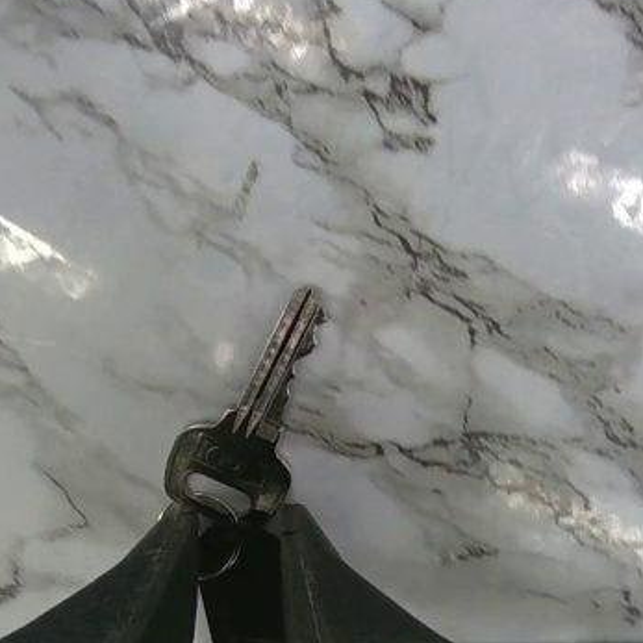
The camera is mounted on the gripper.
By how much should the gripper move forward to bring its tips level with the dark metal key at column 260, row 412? 0.5 in
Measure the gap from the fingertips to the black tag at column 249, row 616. 0.9 in
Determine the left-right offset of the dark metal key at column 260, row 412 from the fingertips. Right 0.2 in
